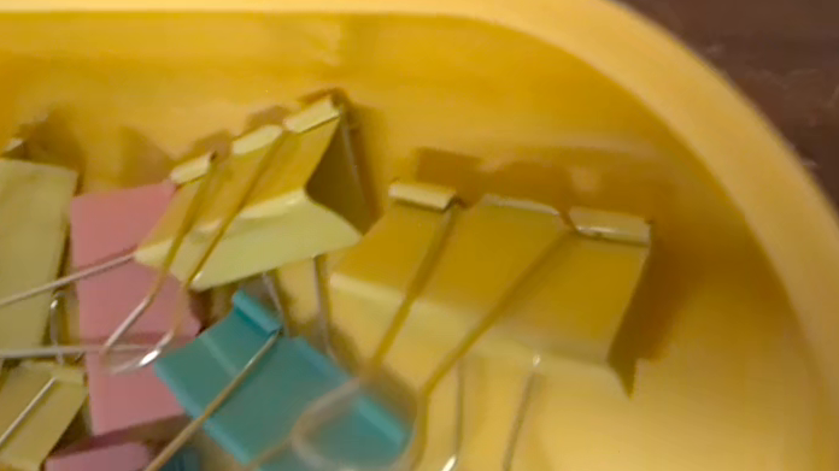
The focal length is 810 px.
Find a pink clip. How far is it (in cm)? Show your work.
Location: (113, 218)
Opposite edges: (76, 317), (191, 299)
Size in pixels = √((191 − 76)² + (317 − 299)²) = 116 px
Actual size ≈ 2.9 cm
Depth = focal length × actual size / size in pixels = 810 × 2.9 / 116 = 20.2 cm
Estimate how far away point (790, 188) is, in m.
0.07
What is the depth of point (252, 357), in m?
0.17
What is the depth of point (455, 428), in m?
0.16
